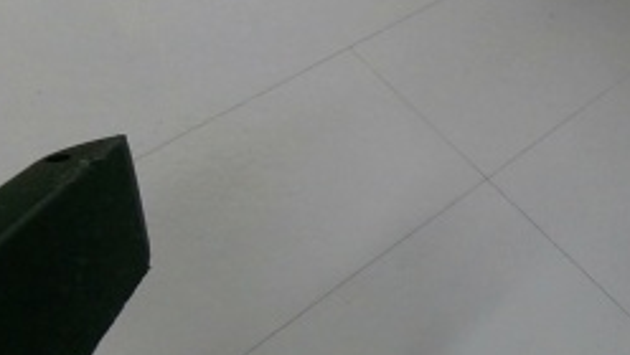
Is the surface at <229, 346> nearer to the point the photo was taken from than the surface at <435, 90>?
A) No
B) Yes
B
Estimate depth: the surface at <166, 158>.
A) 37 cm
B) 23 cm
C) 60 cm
B
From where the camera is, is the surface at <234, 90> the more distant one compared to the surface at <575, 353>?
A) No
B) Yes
B
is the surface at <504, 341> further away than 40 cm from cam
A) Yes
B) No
B
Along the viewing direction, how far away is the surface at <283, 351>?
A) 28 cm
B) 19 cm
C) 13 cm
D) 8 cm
B
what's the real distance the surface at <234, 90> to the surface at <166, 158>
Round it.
4 cm.
